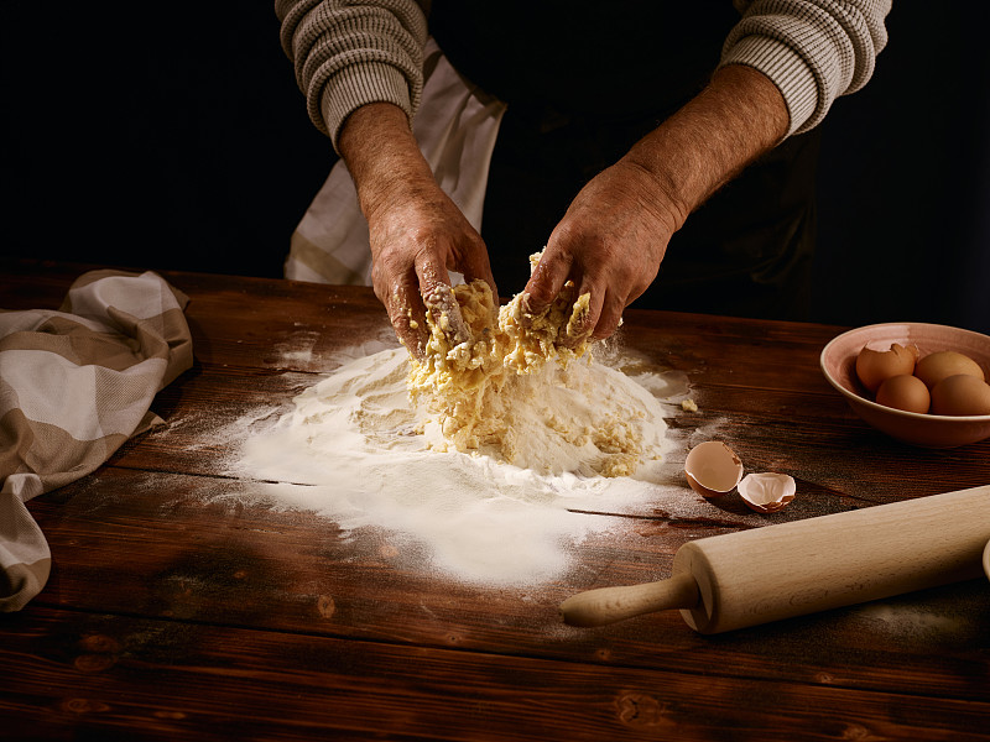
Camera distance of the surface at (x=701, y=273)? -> 121.3 cm
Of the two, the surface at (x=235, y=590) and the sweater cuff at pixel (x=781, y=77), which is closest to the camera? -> the surface at (x=235, y=590)
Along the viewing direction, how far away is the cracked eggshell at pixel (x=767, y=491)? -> 83.2 cm
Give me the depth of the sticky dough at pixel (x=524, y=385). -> 90.4 cm
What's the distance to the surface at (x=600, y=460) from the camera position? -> 88.4 cm
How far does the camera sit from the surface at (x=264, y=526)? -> 79.9 cm
